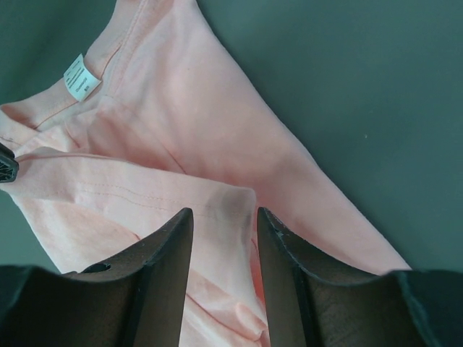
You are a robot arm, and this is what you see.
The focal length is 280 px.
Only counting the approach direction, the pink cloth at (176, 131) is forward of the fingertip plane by 7 centimeters.
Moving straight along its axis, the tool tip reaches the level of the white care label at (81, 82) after 12 centimeters.
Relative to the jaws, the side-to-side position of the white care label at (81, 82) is 11 centimeters left.
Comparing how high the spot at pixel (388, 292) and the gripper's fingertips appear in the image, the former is lower.
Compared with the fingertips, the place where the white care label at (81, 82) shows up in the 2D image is higher.
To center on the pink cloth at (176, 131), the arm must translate left.
